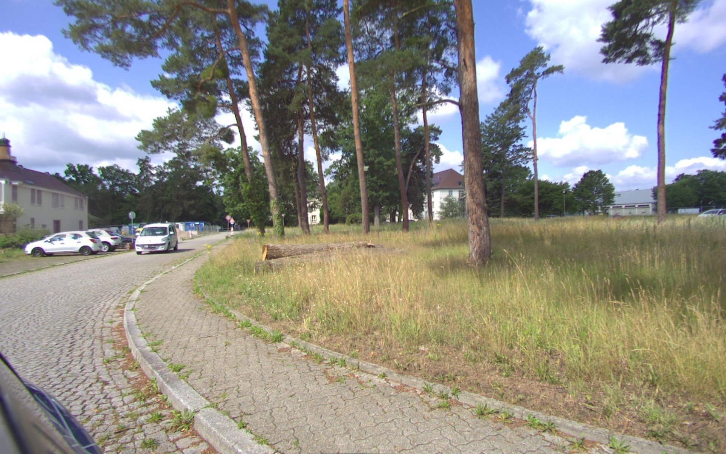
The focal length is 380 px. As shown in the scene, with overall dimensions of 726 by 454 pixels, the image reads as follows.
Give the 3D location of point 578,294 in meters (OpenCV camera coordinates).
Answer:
(2.76, 0.83, 4.72)

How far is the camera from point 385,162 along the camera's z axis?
63.2 meters

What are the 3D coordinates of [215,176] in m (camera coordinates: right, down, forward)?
(-11.41, -3.82, 30.35)

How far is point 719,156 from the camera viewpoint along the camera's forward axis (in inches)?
1241

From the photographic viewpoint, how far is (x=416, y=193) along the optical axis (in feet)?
232

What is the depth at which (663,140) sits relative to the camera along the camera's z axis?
83.8 ft

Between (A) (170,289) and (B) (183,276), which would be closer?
(A) (170,289)

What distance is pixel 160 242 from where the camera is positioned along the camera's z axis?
22.7 meters

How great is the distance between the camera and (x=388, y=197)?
66.3 m

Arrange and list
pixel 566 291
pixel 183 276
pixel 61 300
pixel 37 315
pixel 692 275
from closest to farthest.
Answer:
pixel 566 291, pixel 692 275, pixel 37 315, pixel 61 300, pixel 183 276

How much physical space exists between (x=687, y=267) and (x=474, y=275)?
3.27 metres

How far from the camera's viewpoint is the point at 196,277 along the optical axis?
11056 millimetres

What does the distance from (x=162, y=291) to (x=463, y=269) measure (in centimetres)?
683

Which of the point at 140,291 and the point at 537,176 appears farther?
the point at 537,176

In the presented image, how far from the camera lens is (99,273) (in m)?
13.7

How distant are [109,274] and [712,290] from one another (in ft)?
52.0

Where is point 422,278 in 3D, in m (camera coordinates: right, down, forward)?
(1.12, 0.88, 6.42)

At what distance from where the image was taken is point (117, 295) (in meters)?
9.12

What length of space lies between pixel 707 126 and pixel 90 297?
3992cm

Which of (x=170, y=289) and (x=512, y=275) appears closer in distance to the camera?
(x=512, y=275)

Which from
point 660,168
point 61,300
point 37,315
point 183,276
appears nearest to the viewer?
point 37,315

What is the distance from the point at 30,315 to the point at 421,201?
217 ft

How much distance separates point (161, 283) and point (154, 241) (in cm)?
1410
